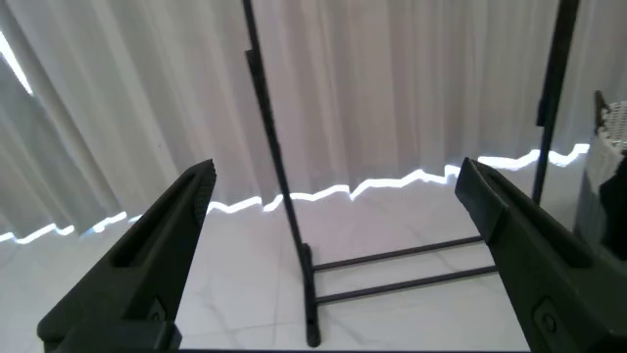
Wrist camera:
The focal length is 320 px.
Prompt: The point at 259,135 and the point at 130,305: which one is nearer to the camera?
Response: the point at 130,305

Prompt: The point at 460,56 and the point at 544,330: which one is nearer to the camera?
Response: the point at 544,330

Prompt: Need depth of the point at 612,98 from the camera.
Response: ~4.5 feet

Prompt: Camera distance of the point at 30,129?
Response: ~4.4 feet

